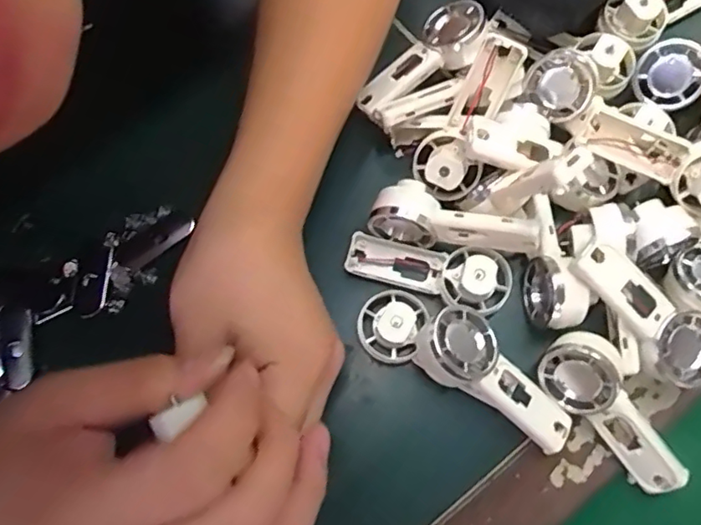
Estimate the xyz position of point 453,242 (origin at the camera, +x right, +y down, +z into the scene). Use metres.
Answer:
(0.059, -0.012, 0.333)

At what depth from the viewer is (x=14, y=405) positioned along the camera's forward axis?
218 mm

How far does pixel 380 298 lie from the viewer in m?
0.331

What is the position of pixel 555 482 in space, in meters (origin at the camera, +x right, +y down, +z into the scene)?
(0.111, 0.119, 0.315)

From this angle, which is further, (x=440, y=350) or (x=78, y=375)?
(x=440, y=350)

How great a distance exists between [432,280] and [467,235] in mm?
33

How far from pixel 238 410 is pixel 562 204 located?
0.229 m

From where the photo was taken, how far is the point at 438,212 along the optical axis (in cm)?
32.2

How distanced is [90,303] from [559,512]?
293 millimetres

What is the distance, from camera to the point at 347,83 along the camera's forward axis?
33.5 centimetres

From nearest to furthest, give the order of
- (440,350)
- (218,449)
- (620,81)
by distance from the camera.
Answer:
(218,449) → (440,350) → (620,81)

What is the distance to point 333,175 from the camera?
1.251ft

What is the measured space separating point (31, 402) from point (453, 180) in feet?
0.758

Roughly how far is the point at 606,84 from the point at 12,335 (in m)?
0.393

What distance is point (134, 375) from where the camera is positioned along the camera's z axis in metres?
0.225

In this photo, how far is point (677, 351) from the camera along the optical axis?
12.00 inches

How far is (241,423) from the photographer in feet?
0.641

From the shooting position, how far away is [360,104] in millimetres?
365

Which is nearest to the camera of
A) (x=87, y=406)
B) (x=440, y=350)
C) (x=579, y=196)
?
(x=87, y=406)

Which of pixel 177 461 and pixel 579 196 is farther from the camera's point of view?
pixel 579 196

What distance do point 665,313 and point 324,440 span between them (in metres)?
0.190

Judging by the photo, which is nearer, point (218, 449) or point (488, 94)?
point (218, 449)

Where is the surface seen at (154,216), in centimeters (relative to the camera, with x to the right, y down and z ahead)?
(-12.3, -2.9, 36.6)
